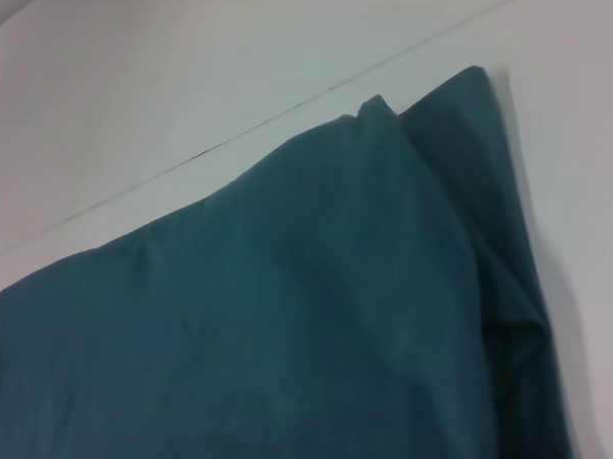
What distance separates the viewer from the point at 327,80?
40.8cm

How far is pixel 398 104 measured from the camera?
35.4 centimetres

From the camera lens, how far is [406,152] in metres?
0.30

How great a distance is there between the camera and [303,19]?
1.545ft

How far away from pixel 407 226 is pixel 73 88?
0.52 meters

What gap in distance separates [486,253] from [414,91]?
5.14 inches

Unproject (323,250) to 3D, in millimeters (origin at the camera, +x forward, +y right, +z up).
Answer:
(307, 8, -11)

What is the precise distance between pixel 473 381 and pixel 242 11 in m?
0.41

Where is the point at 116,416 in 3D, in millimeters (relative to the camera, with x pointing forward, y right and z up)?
(347, -106, -105)

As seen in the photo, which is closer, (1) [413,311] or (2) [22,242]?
(1) [413,311]

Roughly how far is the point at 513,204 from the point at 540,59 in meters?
0.09

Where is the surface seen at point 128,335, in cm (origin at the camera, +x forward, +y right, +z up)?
(38.1, -11.0, -6.6)

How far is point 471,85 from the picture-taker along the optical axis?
1.039ft

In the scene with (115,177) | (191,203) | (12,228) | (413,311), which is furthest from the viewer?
(12,228)

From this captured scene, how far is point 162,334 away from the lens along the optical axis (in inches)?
14.22

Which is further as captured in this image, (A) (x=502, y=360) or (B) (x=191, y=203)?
(B) (x=191, y=203)

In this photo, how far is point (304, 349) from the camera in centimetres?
29.1

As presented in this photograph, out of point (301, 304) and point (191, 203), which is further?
point (191, 203)

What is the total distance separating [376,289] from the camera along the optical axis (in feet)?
0.91

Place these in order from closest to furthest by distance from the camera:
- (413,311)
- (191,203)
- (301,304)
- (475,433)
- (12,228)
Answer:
1. (475,433)
2. (413,311)
3. (301,304)
4. (191,203)
5. (12,228)

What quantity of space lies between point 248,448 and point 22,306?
27.9cm

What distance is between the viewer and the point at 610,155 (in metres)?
0.26

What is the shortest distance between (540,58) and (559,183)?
0.08 m
